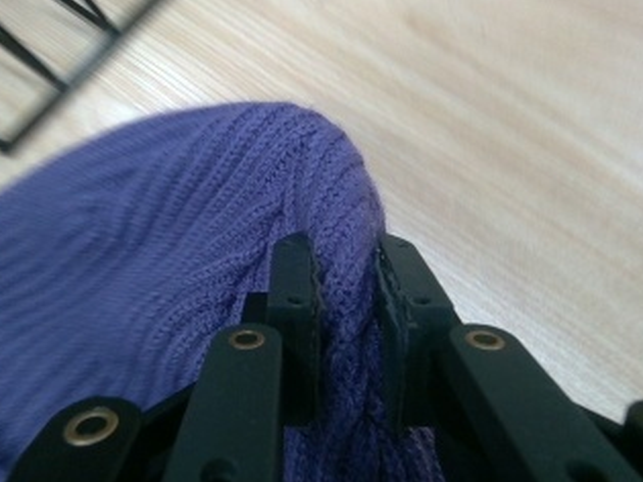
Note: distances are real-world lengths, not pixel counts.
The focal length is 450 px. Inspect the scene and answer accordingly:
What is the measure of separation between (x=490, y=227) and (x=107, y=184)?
129mm

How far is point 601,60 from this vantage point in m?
0.165

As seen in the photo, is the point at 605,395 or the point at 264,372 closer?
the point at 264,372

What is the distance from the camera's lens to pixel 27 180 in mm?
154

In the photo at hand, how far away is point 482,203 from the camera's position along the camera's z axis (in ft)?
0.500

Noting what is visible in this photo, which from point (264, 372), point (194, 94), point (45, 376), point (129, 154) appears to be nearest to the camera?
point (264, 372)

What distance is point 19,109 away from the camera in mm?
171

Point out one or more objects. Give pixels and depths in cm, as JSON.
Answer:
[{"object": "knit", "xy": [352, 282], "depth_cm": 9.5}]

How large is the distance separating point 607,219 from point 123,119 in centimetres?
17.6

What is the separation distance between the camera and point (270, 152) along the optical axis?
0.451ft

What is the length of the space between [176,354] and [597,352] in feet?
0.410

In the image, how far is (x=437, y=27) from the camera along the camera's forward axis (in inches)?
6.77

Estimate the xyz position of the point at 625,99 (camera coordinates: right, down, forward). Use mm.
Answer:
(107, -50, 160)

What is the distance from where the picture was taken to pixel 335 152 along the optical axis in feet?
0.420

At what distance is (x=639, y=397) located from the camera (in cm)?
13.4

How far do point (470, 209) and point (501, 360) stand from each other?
0.094 m

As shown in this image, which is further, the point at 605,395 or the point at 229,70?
the point at 229,70

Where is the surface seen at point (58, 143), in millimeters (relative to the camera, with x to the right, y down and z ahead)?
(-102, -37, 166)
